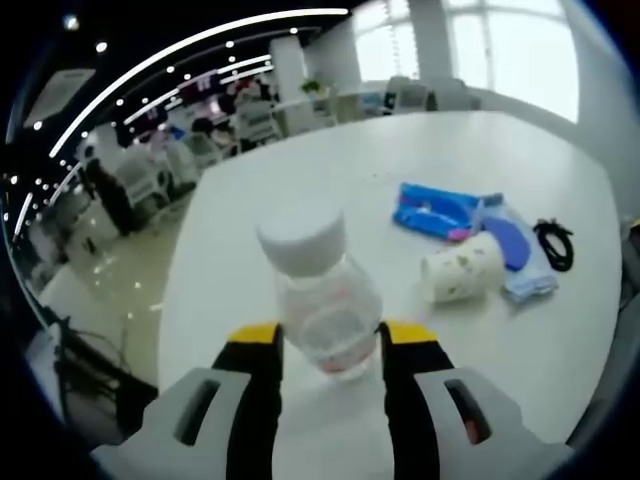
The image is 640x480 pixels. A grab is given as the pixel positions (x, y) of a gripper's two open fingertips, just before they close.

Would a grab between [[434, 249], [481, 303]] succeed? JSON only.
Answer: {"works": true}

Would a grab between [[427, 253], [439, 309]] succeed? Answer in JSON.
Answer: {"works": true}

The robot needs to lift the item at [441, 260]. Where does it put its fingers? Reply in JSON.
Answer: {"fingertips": [[450, 245], [479, 300]]}

